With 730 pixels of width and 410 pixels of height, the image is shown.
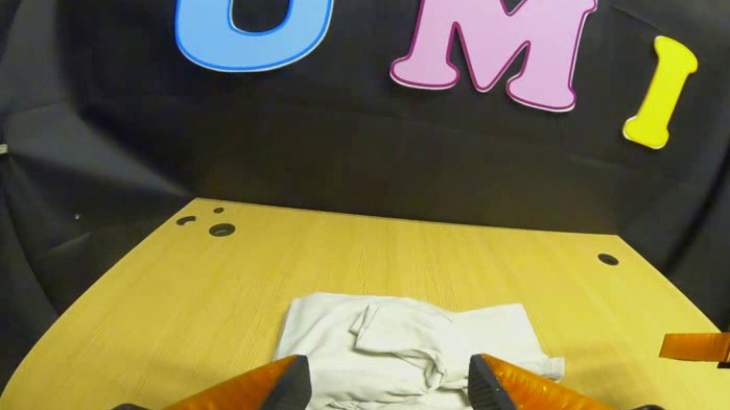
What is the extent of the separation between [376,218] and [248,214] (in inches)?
11.32

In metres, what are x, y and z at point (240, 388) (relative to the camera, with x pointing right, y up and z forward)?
(-0.050, -0.079, 0.104)

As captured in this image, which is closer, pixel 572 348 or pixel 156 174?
pixel 572 348

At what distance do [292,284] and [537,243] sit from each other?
1.650 feet

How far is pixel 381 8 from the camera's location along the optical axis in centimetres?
45.2

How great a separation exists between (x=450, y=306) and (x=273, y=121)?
0.48m

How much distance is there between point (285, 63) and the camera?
0.51 metres

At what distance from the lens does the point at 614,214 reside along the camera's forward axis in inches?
24.98

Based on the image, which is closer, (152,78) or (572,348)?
(572,348)

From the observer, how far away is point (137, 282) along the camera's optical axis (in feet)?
1.46

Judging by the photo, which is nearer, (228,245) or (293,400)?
(293,400)

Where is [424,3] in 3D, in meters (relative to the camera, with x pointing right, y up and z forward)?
(0.087, 0.367, 0.439)

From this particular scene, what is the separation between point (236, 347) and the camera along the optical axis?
1.188 ft

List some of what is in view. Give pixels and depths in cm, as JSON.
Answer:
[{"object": "table", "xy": [163, 318], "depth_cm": 38.5}, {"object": "trousers", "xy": [407, 372], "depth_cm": 27.2}]

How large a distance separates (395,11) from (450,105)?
21.0 centimetres

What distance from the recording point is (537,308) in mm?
454

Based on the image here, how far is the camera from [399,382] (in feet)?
0.86

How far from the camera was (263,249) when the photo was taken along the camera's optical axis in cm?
58.9
